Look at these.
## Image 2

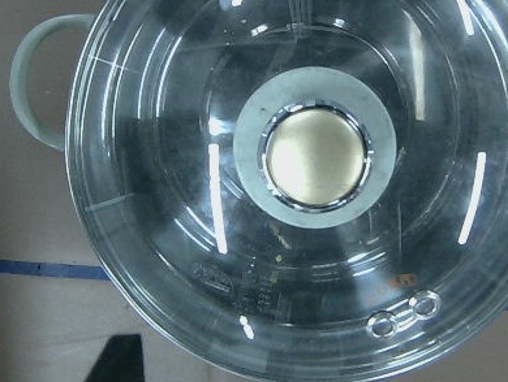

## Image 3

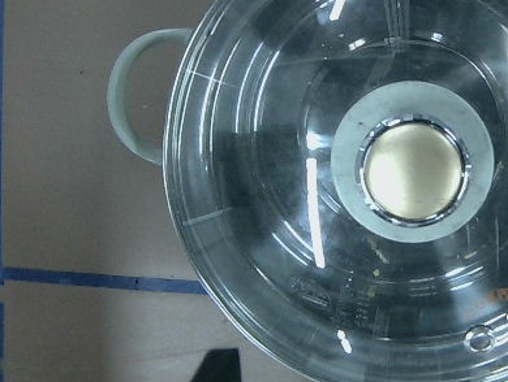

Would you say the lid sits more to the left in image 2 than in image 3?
yes
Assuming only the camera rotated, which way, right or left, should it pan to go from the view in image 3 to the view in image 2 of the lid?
right
